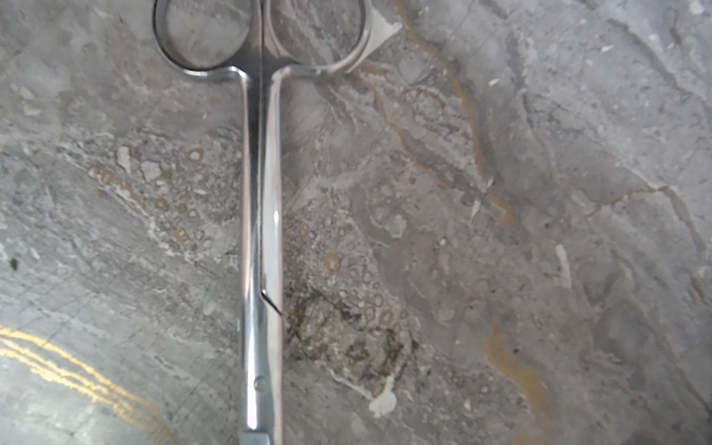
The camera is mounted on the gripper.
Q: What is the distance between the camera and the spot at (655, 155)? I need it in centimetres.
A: Somewhere near 15.1 centimetres.
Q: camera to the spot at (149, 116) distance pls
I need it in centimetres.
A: It's 10.0 centimetres away.
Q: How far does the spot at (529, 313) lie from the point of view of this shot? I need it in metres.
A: Somewhere near 0.132 metres.
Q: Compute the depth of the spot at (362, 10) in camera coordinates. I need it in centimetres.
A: I'd estimate 12.3 centimetres.
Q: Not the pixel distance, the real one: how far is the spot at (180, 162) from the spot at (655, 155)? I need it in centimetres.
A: My estimate is 14.1 centimetres.
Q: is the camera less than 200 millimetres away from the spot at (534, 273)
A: Yes.
